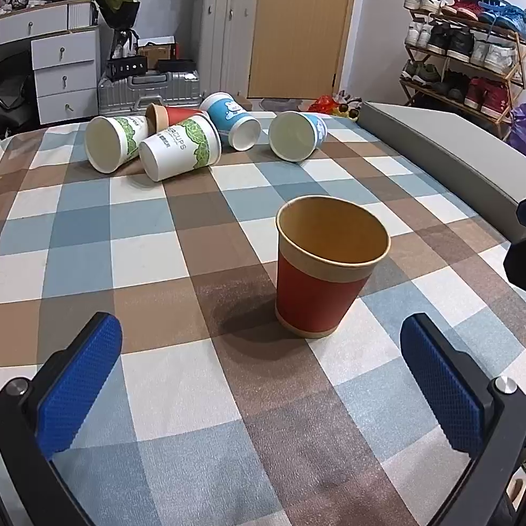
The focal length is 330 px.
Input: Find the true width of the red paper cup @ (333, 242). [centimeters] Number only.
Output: 5.8
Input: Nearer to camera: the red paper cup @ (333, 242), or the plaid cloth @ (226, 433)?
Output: plaid cloth
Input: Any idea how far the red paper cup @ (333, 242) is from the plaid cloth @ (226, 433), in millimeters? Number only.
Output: 147
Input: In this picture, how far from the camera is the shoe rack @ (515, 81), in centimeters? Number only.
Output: 103.8
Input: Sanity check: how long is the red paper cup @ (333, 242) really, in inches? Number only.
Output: 3.7
